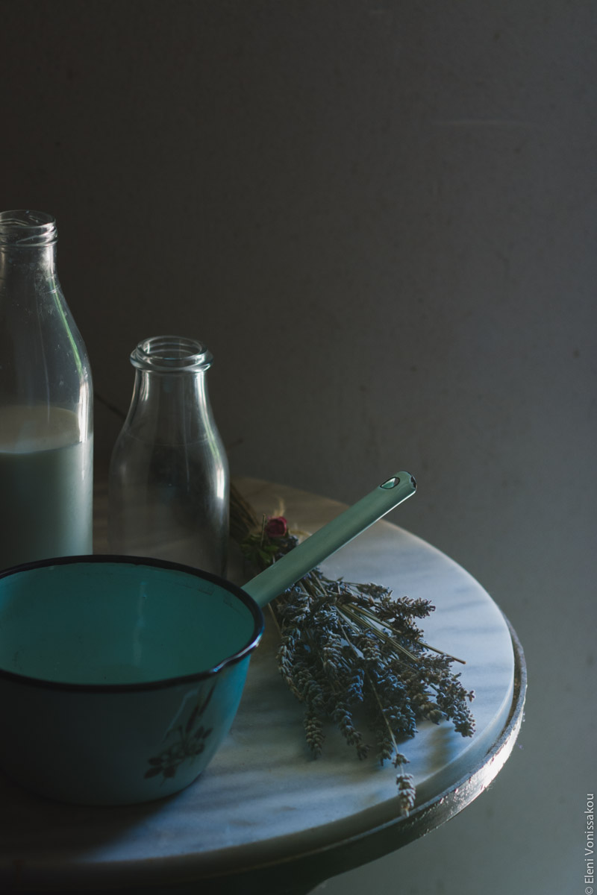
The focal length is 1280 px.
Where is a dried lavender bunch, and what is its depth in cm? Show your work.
Location: (355, 656)
Opposite edges: (232, 506), (414, 796)
Size in the image = sqrt((414 - 232)**2 + (796 - 506)**2) = 342 px
Actual size ~ 21.1 cm
Depth = focal length * actual size / size in the image = 1280 * 21.1 / 342 = 79.0 cm
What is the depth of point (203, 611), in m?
0.76
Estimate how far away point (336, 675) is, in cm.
76.8
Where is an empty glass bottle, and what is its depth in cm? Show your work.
Location: (169, 461)
Opposite edges: (167, 335), (174, 561)
Size in the image = sqrt((174 - 167)**2 + (561 - 335)**2) = 226 px
Actual size ~ 15.5 cm
Depth = focal length * actual size / size in the image = 1280 * 15.5 / 226 = 87.8 cm
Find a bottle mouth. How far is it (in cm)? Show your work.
Location: (171, 354)
Opposite edges: (130, 354), (211, 355)
Size in the image = sqrt((211 - 130)**2 + (355 - 354)**2) = 81 px
Actual size ~ 5.4 cm
Depth = focal length * actual size / size in the image = 1280 * 5.4 / 81 = 85.3 cm
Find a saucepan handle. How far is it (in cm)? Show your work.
Location: (330, 538)
Opposite edges: (251, 596), (413, 478)
Size in the image = sqrt((413 - 251)**2 + (596 - 478)**2) = 200 px
Actual size ~ 12.1 cm
Depth = focal length * actual size / size in the image = 1280 * 12.1 / 200 = 77.4 cm
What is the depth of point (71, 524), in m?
0.85
